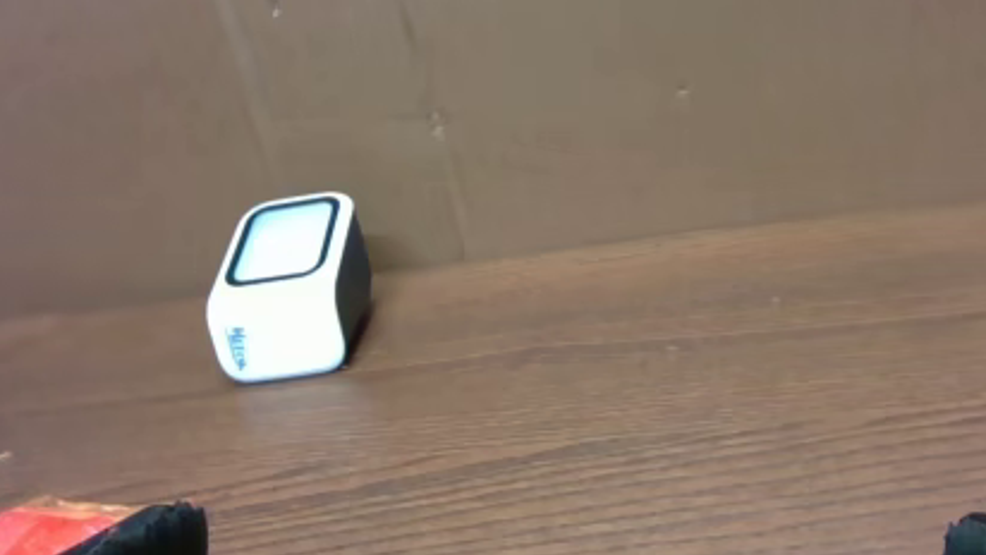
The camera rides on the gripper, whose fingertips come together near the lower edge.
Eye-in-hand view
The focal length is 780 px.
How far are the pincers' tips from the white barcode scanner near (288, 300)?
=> 449 mm
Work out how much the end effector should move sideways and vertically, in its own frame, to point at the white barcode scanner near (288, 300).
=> left by 187 mm and down by 159 mm
